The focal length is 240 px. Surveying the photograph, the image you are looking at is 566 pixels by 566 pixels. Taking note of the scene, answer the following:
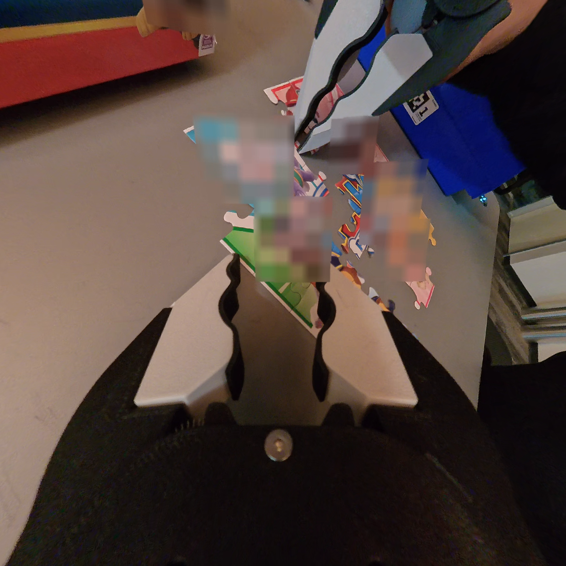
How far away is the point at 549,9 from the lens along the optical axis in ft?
0.488

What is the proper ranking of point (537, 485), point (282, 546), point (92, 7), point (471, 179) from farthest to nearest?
point (471, 179), point (537, 485), point (92, 7), point (282, 546)

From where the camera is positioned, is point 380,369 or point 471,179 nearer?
point 380,369

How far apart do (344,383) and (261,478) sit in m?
0.032

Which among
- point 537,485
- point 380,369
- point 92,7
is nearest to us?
point 380,369

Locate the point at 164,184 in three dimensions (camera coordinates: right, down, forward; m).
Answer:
(-0.070, -0.058, 0.141)

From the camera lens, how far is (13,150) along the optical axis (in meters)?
0.108

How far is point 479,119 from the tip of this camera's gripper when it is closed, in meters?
0.317

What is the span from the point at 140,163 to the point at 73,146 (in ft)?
0.096

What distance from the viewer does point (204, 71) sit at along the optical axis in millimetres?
176

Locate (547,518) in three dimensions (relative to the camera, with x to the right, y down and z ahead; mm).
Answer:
(203, 181, 182)

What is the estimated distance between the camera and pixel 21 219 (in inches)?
4.09

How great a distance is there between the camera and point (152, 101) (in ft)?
0.490

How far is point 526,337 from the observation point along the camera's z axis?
89.89 inches

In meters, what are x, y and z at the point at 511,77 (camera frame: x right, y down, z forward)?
(0.180, -0.162, 0.187)

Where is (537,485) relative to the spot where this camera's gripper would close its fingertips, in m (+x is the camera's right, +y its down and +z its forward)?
(0.209, 0.181, 0.043)

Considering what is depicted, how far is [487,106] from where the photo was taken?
0.867ft

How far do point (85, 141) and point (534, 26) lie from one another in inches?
11.18

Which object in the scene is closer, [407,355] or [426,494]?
[426,494]

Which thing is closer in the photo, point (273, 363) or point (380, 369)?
point (380, 369)

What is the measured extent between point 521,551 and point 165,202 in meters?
0.173

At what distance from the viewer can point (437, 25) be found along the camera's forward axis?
131 millimetres

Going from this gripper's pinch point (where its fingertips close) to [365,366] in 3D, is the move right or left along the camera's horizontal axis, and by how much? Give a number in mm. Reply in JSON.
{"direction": "right", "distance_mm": 25}

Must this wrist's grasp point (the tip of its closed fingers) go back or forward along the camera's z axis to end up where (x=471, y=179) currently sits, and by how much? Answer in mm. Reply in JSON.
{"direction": "forward", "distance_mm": 169}

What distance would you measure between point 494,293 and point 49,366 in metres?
2.896

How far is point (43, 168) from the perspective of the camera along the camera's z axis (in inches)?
4.43

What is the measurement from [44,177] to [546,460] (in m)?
0.400
